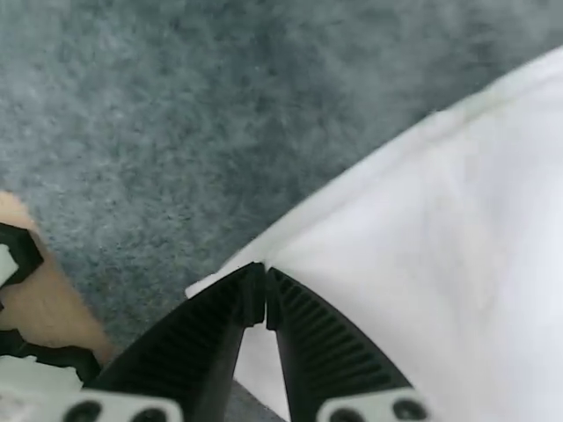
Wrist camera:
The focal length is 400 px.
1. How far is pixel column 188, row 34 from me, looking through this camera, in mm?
115
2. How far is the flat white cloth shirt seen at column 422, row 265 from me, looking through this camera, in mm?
135
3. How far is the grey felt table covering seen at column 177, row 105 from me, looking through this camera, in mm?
121
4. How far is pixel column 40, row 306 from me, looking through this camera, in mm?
154
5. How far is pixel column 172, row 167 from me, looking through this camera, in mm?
128
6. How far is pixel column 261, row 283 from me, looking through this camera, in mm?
125
